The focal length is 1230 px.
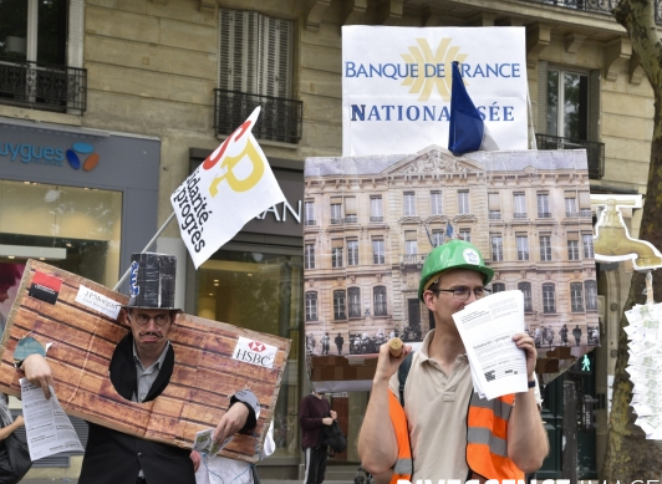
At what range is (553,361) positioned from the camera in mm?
6075

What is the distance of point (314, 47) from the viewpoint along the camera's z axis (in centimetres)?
1992

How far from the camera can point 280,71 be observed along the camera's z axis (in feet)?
64.9

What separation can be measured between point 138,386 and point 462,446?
1916mm

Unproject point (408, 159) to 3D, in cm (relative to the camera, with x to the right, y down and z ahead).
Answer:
(38, -40, 599)

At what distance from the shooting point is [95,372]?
17.3ft

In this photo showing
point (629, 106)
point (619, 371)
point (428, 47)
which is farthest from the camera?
point (629, 106)

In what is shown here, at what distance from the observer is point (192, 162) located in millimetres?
18578

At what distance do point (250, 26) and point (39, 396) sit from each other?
1487 cm

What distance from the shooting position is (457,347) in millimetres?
4080

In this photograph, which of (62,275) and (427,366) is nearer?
(427,366)

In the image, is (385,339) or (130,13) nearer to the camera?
(385,339)

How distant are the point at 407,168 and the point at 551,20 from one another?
1620cm

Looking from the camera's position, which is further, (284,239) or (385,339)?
(284,239)

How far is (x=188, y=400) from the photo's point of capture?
210 inches

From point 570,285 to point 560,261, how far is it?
12 centimetres

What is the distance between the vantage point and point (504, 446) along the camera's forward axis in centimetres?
390

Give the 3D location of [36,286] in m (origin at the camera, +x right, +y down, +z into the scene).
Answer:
(-1.28, 0.20, 5.39)

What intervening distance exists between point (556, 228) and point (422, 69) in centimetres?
129

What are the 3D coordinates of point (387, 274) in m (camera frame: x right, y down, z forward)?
(0.27, 0.16, 5.96)

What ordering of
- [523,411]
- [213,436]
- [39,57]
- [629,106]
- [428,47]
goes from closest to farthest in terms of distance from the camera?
1. [523,411]
2. [213,436]
3. [428,47]
4. [39,57]
5. [629,106]

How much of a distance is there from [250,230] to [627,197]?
31.2ft

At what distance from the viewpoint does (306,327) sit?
5974mm
